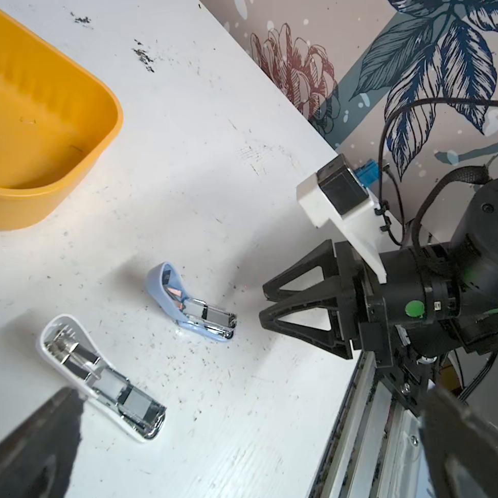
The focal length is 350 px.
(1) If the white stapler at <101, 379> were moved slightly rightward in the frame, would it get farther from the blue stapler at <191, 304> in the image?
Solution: no
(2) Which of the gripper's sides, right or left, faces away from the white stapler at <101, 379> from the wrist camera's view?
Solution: right
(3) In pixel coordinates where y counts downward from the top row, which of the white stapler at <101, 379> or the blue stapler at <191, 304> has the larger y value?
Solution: the white stapler
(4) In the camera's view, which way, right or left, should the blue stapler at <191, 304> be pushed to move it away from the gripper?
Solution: left
